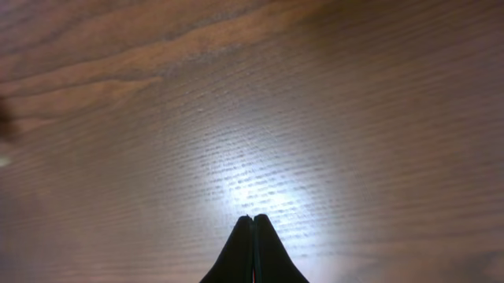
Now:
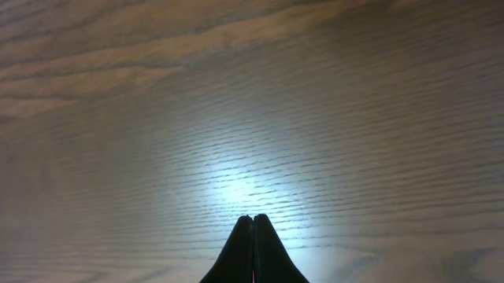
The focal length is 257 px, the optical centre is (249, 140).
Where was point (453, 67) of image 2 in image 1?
[454, 58]
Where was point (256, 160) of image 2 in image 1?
[246, 170]
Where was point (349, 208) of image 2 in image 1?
[349, 215]
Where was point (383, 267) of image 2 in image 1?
[390, 273]
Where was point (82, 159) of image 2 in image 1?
[68, 179]
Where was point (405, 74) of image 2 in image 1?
[400, 68]
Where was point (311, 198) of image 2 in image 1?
[308, 206]
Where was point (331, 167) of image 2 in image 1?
[327, 173]
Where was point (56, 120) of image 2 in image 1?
[37, 141]
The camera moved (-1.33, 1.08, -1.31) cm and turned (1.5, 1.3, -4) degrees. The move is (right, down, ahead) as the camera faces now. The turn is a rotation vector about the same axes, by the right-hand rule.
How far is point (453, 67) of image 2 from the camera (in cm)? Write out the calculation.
Same point in image 1: (454, 58)
Lens distortion: small
Corrected for the turn = (454, 58) rotated by (-1.5, -1.3, 4) degrees = (448, 81)
Disparity in y = 81 - 67 = 14 px
Pixels from centre = 81 - 140 = -59 px
Depth = (focal length * move down - pixels from centre * move ahead) / disparity = (257 * 1.08 - (-59) * (-1.31)) / 14 = (277.56 - 77.29) / 14 = 200.27 / 14 = 14.3 cm
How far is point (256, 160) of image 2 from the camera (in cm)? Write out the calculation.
Same point in image 1: (246, 170)
Lens distortion: small
Corrected for the turn = (246, 170) rotated by (-1.5, -1.3, 4) degrees = (238, 176)
Disparity in x = 238 - 256 = -18 px
Pixels from centre = 238 - 249 = -11 px
Depth = (focal length * move right - pixels from centre * move ahead) / disparity = (257 * (-1.33) - (-11) * (-1.31)) / (-18) = (-341.81 - 14.41) / (-18) = -356.22 / (-18) = 19.8 cm
